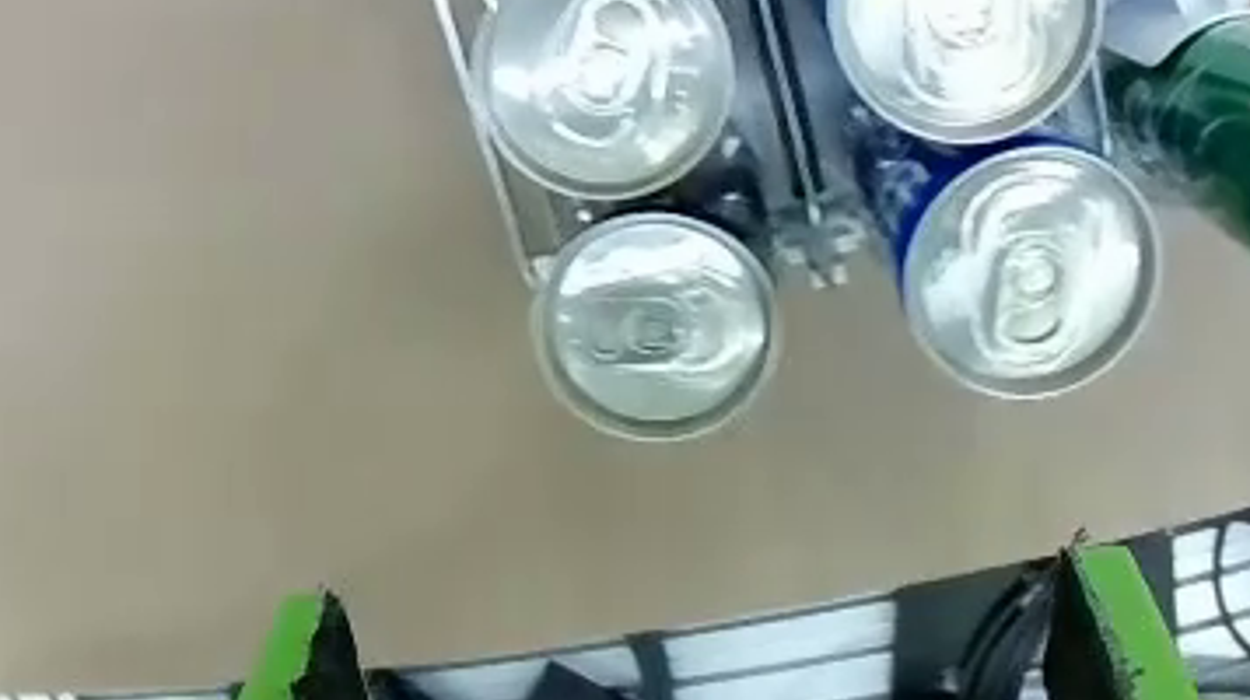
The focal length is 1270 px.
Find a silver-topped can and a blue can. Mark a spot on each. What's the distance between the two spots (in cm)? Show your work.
Silver-topped can: at (603, 71), depth ≈ 25.2 cm
Blue can: at (1024, 246), depth ≈ 23.6 cm
Difference in the image plane ≈ 8.8 cm
Depth difference = 25.2 − 23.6 = 1.6 cm
Total distance = √(difference in the image plane² + depth difference²) = √(8.8² + 1.6²) = 8.9 cm
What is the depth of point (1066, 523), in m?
0.408
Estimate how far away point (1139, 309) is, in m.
0.239
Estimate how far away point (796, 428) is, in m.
0.405
